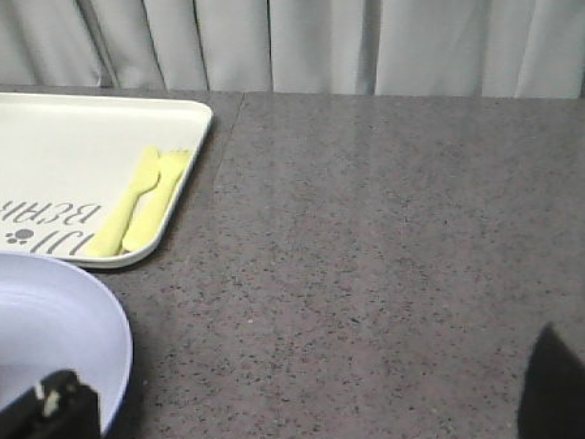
### how far away is point column 550, row 136 from the camera in this shot
Give it in metres. Number only.
0.623

### what is distance of point column 201, row 193 to the camera
Give it in metres. Number only.
0.541

### how far away is point column 425, row 292 from the camera in this shot
Give it in metres. Number only.
0.434

### Checking: how far is point column 568, row 291 from my camera right now (metres)? Number only.
0.435

### Would you say point column 142, row 93 sits under 1.3 meters away from the camera? Yes or no?
Yes

